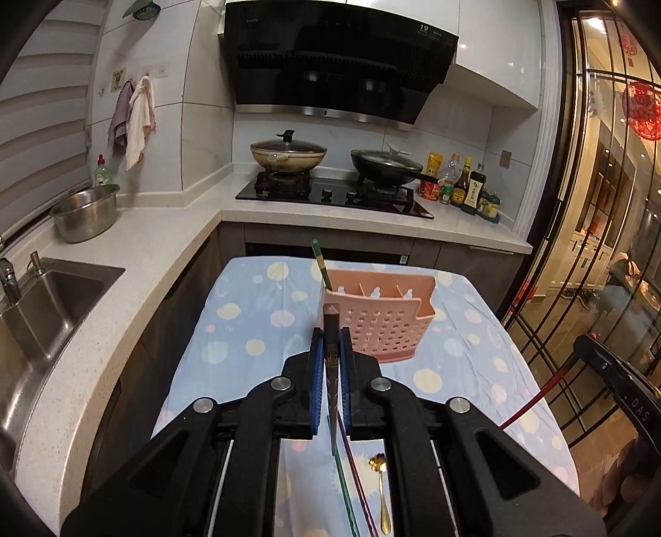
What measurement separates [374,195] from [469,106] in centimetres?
88.2

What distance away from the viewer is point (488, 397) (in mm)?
348

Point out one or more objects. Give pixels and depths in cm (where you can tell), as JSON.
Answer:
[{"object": "sink", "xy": [46, 298]}, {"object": "brown chopstick", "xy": [331, 326], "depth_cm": 11.5}, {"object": "pink perforated utensil holder", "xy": [380, 326], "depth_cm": 36.0}, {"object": "steel bowl", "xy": [85, 213]}, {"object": "gold spoon", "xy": [382, 496]}, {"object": "green chopstick", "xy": [345, 488]}]

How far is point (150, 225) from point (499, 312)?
5.173 ft

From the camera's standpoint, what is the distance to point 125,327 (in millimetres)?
298

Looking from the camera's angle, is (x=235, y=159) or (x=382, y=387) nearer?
(x=382, y=387)

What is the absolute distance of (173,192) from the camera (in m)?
0.701

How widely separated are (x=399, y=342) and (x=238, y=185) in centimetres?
92.4

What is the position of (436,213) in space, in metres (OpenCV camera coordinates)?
(0.461, -0.239, 1.025)

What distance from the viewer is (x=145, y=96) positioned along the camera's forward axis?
1.627 ft

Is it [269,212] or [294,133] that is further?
[294,133]

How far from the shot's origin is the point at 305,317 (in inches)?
18.92

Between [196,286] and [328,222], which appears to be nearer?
[196,286]

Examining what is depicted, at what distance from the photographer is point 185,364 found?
33.9 cm

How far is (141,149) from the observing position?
572 millimetres

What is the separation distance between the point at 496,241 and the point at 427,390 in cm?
80.2

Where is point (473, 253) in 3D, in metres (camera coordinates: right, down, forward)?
(0.578, -0.060, 0.920)

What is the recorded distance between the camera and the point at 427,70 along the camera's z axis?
72.7cm
